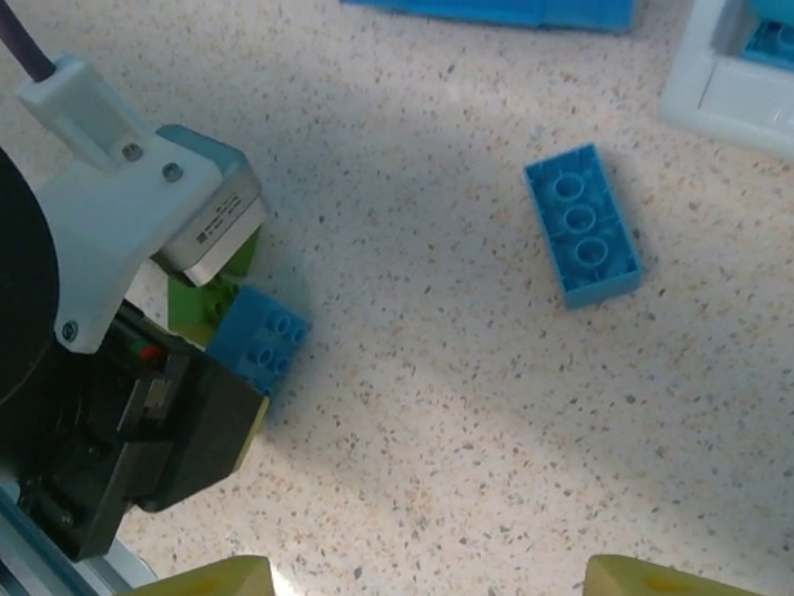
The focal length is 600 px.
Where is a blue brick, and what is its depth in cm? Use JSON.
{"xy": [588, 237], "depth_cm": 25.0}
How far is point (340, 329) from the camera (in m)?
0.293
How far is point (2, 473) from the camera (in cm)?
16.7
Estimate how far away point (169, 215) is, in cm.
17.4
